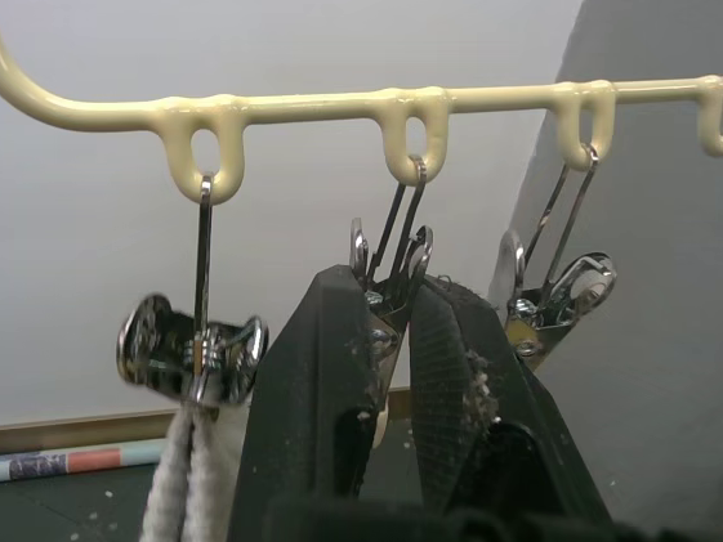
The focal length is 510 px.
[INFO] closer to viewer the spot at (396,534) vs the spot at (290,379): the spot at (396,534)
[INFO] measured depth of the spot at (592,509): 62 mm
[INFO] farther target (the spot at (54,455), the spot at (612,538)): the spot at (54,455)
[INFO] depth reading for the spot at (589,34): 798 mm
[INFO] the spot at (81,466) distance from lens: 899 mm
[INFO] Distance (the spot at (290,379), the spot at (589,34)): 908 mm
